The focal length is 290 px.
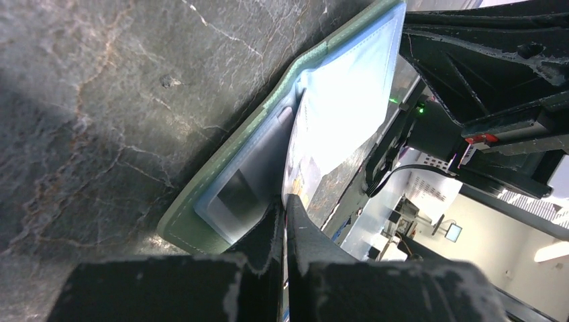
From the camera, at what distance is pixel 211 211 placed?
0.109 metres

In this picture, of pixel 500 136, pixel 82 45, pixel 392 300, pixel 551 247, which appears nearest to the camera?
pixel 392 300

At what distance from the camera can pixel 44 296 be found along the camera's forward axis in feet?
0.257

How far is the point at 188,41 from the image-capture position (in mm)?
80

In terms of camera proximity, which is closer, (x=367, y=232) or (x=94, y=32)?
(x=94, y=32)

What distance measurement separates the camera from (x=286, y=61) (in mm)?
120

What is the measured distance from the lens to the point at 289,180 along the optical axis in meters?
0.143

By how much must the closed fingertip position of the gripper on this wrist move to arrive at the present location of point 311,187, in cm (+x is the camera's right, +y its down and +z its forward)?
(1.6, -0.2, 3.4)

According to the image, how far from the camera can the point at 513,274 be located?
3.963 metres

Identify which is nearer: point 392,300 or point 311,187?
point 392,300

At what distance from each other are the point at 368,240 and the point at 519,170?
15.44 inches

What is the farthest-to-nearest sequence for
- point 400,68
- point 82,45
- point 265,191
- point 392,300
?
point 400,68
point 265,191
point 82,45
point 392,300

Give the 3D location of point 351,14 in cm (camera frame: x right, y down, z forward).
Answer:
(3.2, -7.5, 14.6)

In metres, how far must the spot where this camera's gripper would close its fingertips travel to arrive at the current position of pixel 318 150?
0.038

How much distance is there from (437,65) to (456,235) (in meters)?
5.212

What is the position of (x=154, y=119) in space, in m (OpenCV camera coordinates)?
(-0.038, -0.012, 0.082)

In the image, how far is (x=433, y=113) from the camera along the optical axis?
0.332 metres

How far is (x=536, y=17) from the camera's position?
139mm

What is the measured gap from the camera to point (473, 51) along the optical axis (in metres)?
0.158

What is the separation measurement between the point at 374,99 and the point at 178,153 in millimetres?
131

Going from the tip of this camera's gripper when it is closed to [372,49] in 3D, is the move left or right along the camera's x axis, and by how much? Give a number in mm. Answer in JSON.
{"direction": "right", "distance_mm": 45}

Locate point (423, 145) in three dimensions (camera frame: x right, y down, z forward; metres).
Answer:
(0.161, -0.019, 0.346)

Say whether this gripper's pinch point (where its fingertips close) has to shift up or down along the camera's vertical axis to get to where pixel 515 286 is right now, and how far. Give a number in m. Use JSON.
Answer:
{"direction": "down", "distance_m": 1.678}

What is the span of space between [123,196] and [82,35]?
0.045m

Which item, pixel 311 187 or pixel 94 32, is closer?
pixel 94 32

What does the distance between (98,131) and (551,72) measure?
0.590 ft

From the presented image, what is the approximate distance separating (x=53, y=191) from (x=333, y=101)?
0.124 metres
